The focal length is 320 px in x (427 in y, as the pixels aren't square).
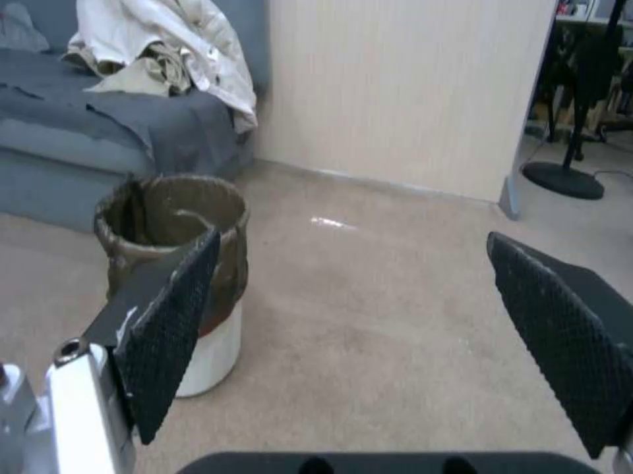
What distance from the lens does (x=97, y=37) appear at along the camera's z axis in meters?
1.112

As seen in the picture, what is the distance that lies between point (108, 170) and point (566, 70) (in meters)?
2.433

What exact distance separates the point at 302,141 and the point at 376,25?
46.9cm

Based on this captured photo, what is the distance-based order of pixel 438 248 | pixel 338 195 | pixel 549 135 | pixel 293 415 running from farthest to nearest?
pixel 549 135 → pixel 338 195 → pixel 438 248 → pixel 293 415

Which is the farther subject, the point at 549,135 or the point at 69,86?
the point at 549,135

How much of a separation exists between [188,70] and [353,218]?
0.680 m

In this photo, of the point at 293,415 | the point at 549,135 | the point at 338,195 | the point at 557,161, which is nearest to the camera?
the point at 293,415

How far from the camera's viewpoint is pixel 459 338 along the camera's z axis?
759 mm

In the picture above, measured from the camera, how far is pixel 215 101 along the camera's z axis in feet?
3.527

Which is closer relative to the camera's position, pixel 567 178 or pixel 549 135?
pixel 567 178

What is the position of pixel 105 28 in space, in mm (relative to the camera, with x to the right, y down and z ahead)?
(-736, -562, 1121)

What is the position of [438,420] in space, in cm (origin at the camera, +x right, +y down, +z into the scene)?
(22.4, 24.4, 58.4)

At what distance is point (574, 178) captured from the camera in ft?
5.503

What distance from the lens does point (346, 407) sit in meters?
0.583

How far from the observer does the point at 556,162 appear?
77.84 inches

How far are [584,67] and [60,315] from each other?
2575mm

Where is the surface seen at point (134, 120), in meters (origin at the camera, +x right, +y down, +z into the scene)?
(-0.446, -0.223, 0.788)

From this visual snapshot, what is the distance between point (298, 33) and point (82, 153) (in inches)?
34.19

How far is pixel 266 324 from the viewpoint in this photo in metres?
0.730

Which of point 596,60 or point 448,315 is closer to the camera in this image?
point 448,315

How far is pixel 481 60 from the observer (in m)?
1.247

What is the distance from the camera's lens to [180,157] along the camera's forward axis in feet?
2.971

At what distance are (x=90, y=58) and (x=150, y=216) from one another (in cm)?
77.4
